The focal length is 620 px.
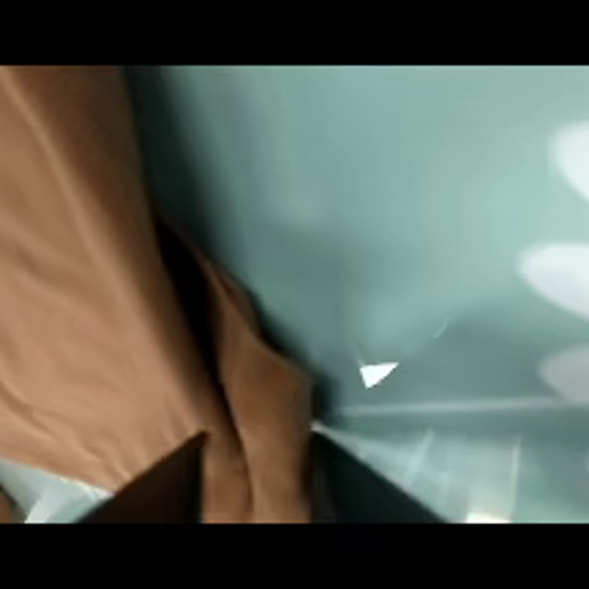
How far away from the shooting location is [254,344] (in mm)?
154

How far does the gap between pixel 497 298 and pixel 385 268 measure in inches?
0.93

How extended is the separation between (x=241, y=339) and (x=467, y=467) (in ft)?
0.211

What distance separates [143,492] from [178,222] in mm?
67

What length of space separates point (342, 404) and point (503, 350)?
5.1 centimetres

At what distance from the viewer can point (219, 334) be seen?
0.514 feet

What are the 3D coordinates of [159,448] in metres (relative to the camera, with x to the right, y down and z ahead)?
(-0.050, 0.057, 0.226)

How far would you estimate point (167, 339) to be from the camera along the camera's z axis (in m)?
0.154

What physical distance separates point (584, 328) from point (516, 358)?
16 mm

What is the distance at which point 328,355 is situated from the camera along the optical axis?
0.160 m

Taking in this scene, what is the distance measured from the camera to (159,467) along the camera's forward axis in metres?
0.159

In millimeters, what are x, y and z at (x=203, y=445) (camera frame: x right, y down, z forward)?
(-27, 45, 180)

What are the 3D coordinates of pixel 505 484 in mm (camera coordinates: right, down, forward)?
(50, 45, 151)

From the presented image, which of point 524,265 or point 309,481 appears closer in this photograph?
point 524,265

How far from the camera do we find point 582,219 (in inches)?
4.25

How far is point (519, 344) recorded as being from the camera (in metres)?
0.128

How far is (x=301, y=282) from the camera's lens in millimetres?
151

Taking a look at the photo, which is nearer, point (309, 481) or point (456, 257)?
point (456, 257)

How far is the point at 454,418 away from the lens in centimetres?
14.9

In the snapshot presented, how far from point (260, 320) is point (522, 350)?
6.3 cm
